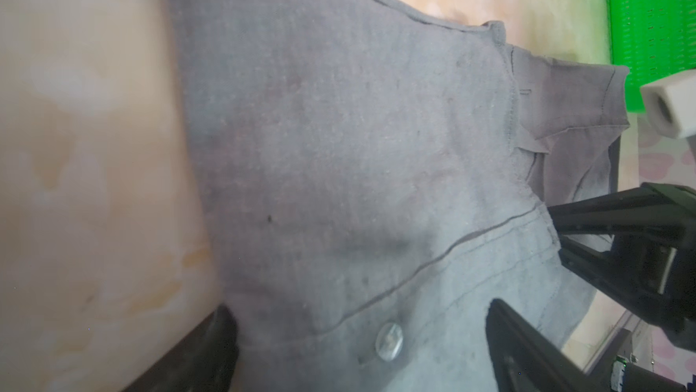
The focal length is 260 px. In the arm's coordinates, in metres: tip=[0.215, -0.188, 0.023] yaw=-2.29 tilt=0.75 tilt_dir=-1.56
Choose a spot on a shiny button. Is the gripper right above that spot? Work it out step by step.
Shiny button: pixel (388, 344)
Going straight down, the gripper lands at: (357, 314)
Offset right in the image ≈ 0.013 m
Offset up in the image ≈ -0.014 m
Image right, in the arm's axes = (cos(yaw), sin(yaw)) = (cos(-2.29), sin(-2.29)) = (-0.659, -0.752)
Image up, in the arm's axes = (-sin(yaw), cos(yaw)) = (0.752, -0.659)
Move = offset right * image right + offset up * image up = 0.013 * (-0.659, -0.752) + (-0.014) * (0.752, -0.659) = (-0.019, -0.001) m
Goal = tip + move = (0.215, -0.188) + (-0.019, -0.001) = (0.196, -0.189) m
Distance to move = sqrt((-0.019)^2 + (-0.001)^2) = 0.019 m
Lined up (within 0.02 m)? 0.019 < 0.02, so yes
